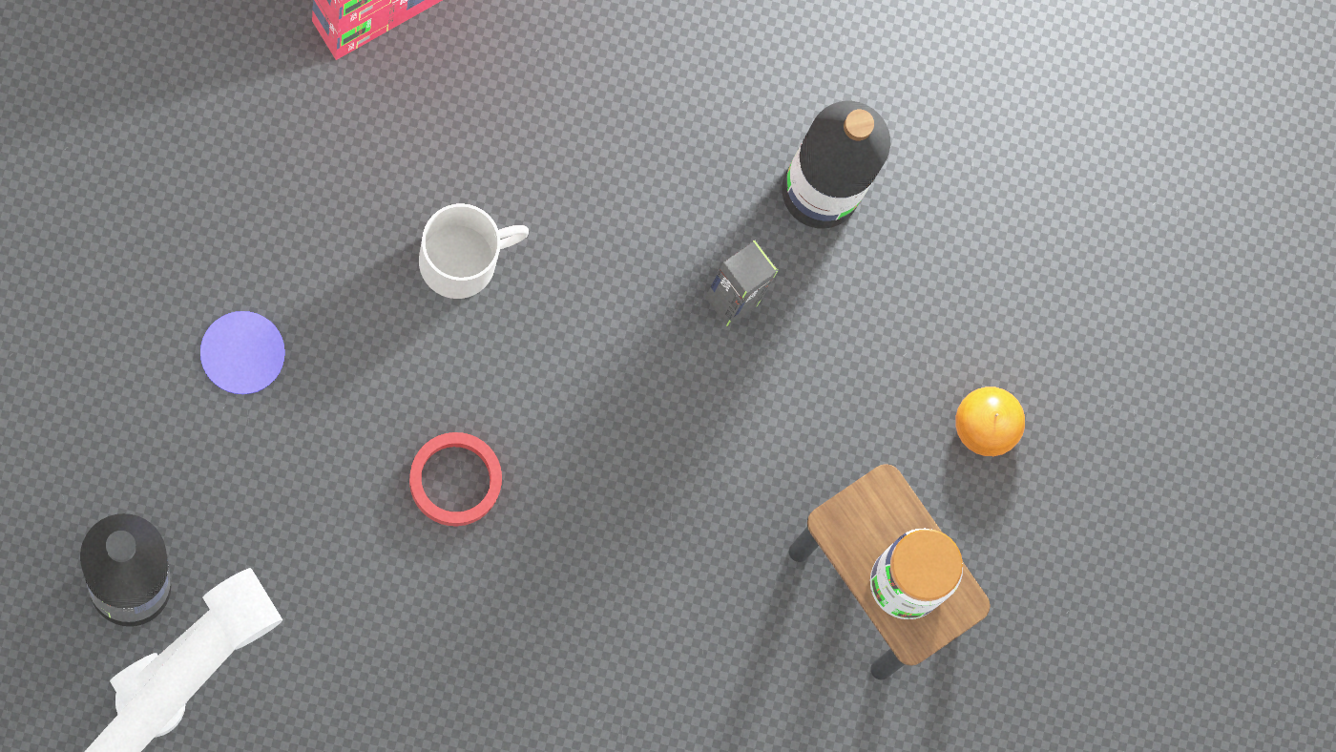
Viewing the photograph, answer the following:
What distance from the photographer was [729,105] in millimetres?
4694

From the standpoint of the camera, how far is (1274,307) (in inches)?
185.50

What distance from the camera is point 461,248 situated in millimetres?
4631

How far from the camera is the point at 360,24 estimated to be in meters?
4.568

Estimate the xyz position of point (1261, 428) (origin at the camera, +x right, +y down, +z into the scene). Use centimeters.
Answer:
(66.1, 5.9, 468.5)

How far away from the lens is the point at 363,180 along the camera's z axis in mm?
4639

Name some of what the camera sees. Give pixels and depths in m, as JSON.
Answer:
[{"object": "coaster", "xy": [242, 352], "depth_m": 4.587}, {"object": "box", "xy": [741, 282], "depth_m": 4.466}]

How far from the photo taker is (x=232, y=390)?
4578mm

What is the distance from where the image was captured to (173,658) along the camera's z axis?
425.9 cm

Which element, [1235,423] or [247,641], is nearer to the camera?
[247,641]

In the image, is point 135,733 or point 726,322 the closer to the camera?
point 135,733

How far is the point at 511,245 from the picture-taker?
4.615 metres

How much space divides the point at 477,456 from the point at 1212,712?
85.5 centimetres

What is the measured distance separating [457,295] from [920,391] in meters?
0.524

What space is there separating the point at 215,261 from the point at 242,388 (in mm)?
145

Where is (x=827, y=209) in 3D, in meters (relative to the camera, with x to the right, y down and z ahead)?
(0.174, -0.182, 4.585)

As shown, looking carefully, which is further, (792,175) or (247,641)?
(792,175)

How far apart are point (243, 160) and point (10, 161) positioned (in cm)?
25.5
